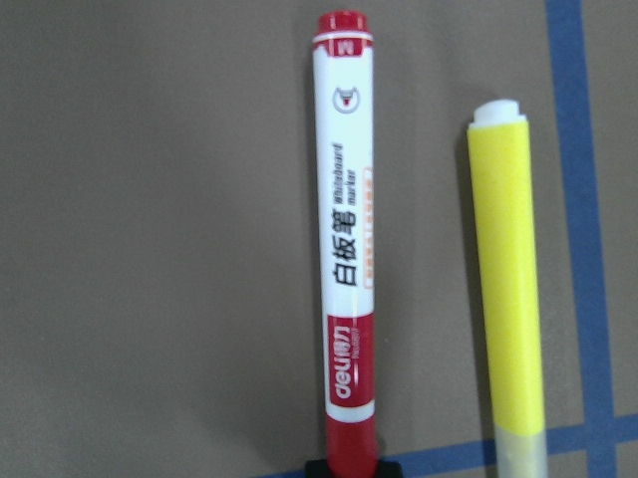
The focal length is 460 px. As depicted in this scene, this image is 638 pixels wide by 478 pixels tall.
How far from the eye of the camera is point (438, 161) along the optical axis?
0.450 ft

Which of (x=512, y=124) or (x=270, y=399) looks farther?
(x=270, y=399)

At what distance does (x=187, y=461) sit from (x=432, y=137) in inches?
5.18

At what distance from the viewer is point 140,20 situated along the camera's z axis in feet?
0.42

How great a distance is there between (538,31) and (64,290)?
0.527ft

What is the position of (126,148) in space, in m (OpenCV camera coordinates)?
(-0.056, -0.027, 0.136)

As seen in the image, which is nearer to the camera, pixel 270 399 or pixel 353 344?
pixel 353 344

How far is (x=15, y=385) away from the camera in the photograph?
15.0 centimetres

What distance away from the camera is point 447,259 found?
0.14 metres

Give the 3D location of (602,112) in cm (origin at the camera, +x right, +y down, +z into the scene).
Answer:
(8.3, -3.8, 13.6)

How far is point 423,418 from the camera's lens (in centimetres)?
15.4

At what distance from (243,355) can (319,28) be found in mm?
99

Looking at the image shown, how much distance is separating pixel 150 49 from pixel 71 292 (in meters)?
0.08

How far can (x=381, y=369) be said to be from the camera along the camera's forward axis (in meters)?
0.15

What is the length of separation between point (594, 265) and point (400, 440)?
0.09m

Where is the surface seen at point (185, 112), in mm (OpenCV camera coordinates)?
(-38, -37, 134)

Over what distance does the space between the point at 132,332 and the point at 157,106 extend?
0.230 ft

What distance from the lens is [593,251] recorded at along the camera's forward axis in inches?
5.67

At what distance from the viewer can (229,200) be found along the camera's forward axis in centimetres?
13.9

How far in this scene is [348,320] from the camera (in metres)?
0.13
